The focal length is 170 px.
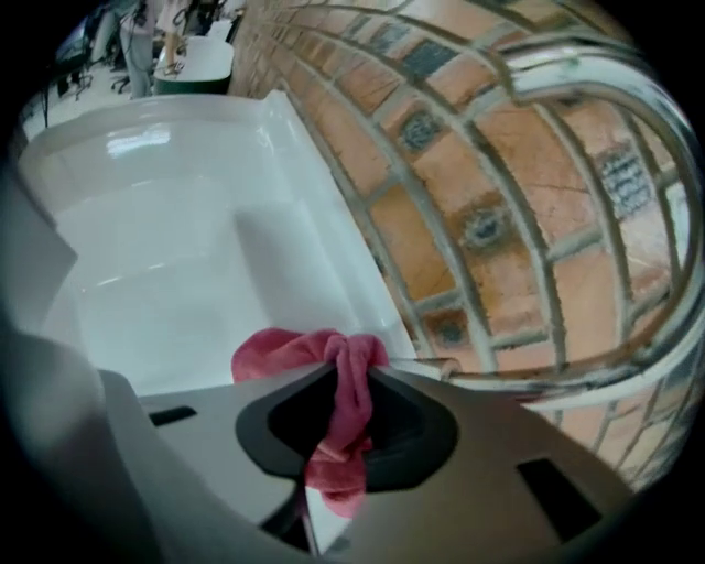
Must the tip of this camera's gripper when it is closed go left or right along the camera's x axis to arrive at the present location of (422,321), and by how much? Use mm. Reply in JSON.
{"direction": "right", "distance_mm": 82}

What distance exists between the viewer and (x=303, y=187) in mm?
191

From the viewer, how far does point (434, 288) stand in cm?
14.7

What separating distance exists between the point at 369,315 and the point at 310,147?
9.78 inches

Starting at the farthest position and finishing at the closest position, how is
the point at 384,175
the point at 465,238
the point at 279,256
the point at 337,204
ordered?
the point at 337,204, the point at 279,256, the point at 384,175, the point at 465,238

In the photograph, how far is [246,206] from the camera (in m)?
0.169

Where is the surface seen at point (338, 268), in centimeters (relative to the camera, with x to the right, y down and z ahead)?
(-1.4, -1.2, 18.3)

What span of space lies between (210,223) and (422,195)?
0.219m

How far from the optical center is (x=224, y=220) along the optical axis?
0.510ft

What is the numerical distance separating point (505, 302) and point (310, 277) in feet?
0.597

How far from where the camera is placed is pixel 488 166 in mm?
86

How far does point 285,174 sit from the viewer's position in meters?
0.191

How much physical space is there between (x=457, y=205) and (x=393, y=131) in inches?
3.71

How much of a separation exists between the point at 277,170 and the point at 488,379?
0.294m

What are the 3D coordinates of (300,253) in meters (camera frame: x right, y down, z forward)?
(-0.056, -0.028, 0.177)

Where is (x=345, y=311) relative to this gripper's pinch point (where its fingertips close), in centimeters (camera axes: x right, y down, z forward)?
(0.0, -1.8, 7.1)

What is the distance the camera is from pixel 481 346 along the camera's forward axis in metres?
0.124

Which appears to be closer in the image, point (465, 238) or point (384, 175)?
point (465, 238)

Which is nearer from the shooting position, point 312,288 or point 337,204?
point 312,288

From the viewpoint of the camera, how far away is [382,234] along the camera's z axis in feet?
0.562

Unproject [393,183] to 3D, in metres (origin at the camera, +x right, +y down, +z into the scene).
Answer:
(0.041, -0.092, 0.145)

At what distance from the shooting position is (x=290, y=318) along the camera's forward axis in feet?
0.526

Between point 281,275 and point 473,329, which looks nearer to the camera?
point 473,329

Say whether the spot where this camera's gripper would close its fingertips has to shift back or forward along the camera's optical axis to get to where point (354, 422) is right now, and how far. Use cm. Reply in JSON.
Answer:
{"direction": "back", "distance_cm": 2.2}

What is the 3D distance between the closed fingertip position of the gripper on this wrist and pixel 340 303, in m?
0.076

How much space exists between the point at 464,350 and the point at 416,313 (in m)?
0.061

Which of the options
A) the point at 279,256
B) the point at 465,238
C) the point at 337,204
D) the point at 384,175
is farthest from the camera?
the point at 337,204
